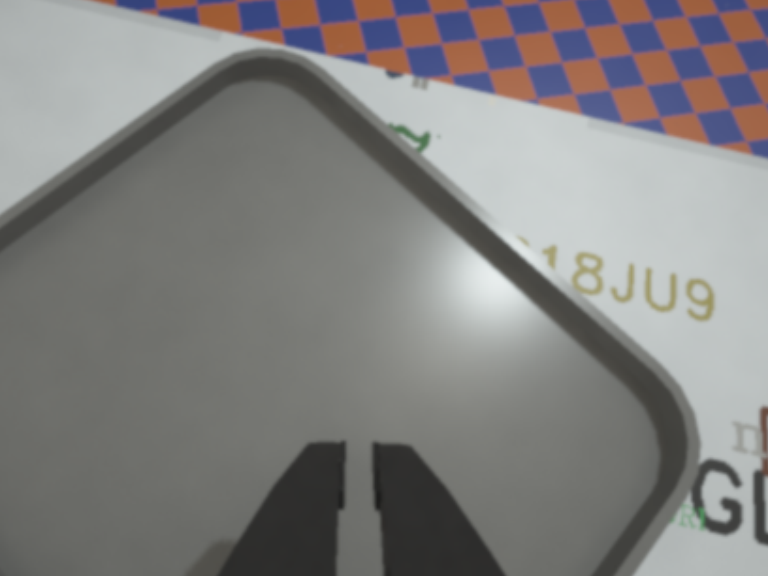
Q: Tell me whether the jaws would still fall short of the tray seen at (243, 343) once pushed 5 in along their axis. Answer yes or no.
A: no
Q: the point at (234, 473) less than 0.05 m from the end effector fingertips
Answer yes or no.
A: no
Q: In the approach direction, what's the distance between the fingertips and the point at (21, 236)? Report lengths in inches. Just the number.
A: 3.5
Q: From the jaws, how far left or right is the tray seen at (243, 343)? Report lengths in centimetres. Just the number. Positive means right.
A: -3.9
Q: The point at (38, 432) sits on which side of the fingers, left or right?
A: left
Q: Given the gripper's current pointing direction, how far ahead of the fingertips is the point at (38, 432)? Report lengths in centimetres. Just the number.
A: 5.0
